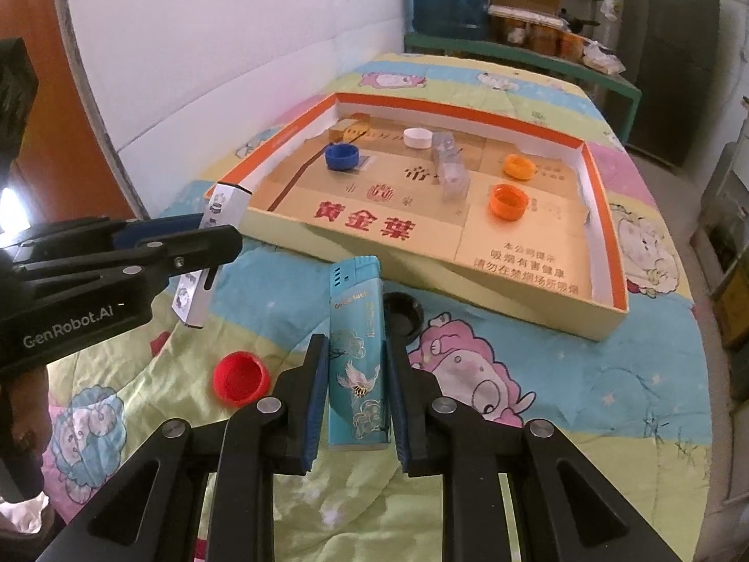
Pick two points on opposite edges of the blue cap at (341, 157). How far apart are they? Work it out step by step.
Real size ~ 2.9 cm
Edges: (325, 157), (359, 157)
Size in the image = 359 - 325 = 34 px
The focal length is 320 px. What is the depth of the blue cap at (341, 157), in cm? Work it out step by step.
Depth = focal length * real size / size in the image = 320 * 2.9 / 34 = 27.3 cm
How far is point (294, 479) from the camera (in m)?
0.123
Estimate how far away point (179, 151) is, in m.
0.278
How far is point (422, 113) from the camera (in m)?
0.327
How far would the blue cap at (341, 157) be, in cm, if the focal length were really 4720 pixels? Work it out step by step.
Depth = focal length * real size / size in the image = 4720 * 2.9 / 34 = 402.6 cm
